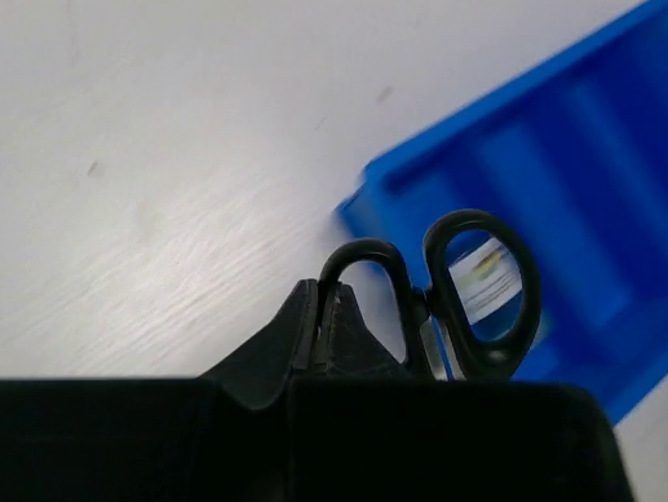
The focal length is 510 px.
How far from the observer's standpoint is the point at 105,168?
32.2 centimetres

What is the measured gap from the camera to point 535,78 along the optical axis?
0.314m

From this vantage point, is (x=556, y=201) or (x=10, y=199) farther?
(x=556, y=201)

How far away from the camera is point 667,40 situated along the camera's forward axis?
41.3cm

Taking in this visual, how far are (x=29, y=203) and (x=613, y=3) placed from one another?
507 mm

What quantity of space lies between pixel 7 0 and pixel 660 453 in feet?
1.856

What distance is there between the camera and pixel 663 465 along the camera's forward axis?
1.271ft

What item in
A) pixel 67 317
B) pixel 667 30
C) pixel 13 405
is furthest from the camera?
pixel 667 30

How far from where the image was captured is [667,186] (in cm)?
39.9

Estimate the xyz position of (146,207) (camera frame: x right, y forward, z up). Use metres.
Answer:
(-0.119, 0.325, 0.028)

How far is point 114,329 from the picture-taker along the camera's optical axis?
310mm

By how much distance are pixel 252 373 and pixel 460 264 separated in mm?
235

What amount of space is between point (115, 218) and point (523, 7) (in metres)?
0.372

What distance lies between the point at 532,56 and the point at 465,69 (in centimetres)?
6.8

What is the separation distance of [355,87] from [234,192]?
0.400ft

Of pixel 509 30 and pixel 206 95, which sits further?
pixel 509 30

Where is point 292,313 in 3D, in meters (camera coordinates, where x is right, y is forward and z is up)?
(-0.009, 0.116, -0.014)

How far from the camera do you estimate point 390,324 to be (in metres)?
0.351

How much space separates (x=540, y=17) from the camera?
0.429 m

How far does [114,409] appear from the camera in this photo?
3.4 cm

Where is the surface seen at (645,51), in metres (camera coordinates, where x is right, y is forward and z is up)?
(0.275, 0.433, 0.176)

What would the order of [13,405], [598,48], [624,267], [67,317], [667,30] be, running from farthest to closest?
[667,30], [624,267], [598,48], [67,317], [13,405]
